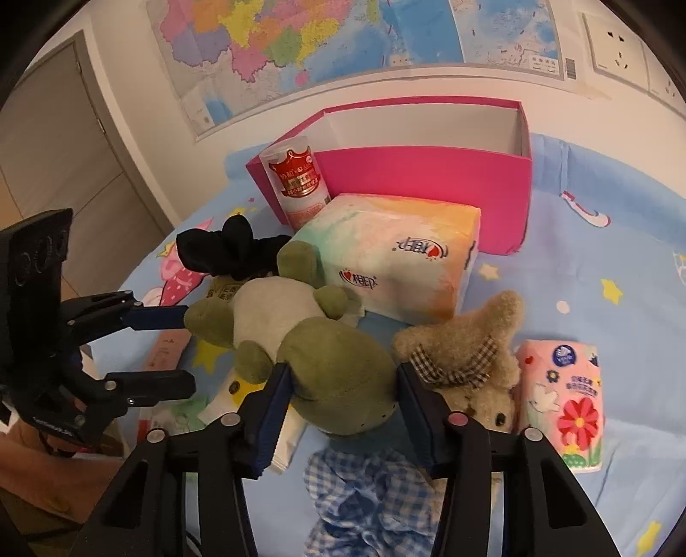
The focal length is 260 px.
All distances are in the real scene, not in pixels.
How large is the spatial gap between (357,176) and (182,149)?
2.926ft

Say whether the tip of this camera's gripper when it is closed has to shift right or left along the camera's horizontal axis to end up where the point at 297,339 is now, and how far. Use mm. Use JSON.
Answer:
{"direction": "left", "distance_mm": 22}

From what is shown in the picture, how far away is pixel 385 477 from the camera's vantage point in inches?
3.80

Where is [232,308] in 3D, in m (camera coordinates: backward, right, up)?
(-0.150, -0.068, -0.004)

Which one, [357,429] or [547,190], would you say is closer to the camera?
[357,429]

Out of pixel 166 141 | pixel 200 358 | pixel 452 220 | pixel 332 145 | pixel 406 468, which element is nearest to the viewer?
pixel 406 468

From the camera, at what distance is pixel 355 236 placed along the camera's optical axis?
0.550 ft

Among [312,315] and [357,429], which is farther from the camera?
[312,315]

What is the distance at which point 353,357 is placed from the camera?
0.349ft

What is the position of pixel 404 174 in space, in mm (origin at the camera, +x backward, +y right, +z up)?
(-179, 45, 96)

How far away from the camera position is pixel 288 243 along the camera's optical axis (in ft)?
0.568

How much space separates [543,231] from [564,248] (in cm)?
2.8

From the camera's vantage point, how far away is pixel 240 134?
0.522 metres

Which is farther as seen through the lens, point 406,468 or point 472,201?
point 472,201

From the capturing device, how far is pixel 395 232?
0.160 metres

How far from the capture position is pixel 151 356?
0.701 ft

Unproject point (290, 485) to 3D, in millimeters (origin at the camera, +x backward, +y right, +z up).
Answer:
(-127, -33, -110)

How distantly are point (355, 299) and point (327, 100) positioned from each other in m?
0.385

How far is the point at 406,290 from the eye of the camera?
14.8 cm

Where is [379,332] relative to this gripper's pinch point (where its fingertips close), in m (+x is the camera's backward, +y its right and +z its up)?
(-0.054, 0.023, 0.015)

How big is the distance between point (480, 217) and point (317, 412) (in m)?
0.172

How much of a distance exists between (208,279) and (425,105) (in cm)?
34.9

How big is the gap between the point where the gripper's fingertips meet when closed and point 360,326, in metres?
0.064

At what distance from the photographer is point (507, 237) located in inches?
6.95

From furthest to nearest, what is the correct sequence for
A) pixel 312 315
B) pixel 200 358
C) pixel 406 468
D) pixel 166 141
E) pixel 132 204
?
pixel 132 204 → pixel 166 141 → pixel 200 358 → pixel 312 315 → pixel 406 468

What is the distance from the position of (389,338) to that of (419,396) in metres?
0.090

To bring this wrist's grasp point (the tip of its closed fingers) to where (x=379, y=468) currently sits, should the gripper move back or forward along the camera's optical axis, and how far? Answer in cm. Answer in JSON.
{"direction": "back", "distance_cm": 2.5}
